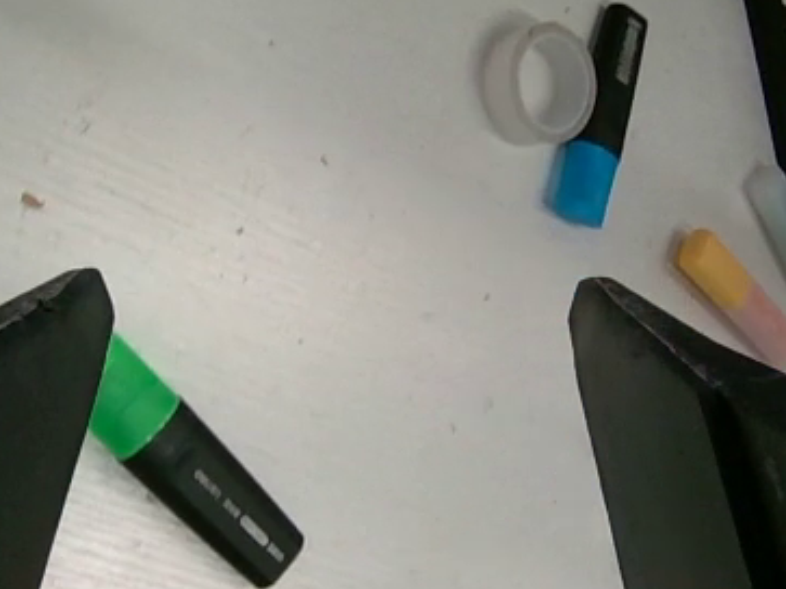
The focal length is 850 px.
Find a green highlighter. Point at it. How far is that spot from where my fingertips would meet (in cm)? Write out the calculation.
Where the fingertips would meet: pixel (336, 292), depth ≈ 14.9 cm
Green highlighter: pixel (146, 425), depth ≈ 26.6 cm
Ahead = object depth - fingertip depth = 26.6 - 14.9 = 11.7 cm
Right of the fingertips ≈ -6.4 cm
Down from the fingertips ≈ 5.5 cm
Total distance = sqrt(ahead^2 + right^2 + down^2) = sqrt(11.7^2 + (-6.4)^2 + 5.5^2) = 14.4 cm
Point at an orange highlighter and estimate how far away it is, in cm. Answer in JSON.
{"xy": [709, 263], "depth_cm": 40.8}
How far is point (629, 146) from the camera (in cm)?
40.7
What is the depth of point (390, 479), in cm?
33.1
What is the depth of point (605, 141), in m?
0.38
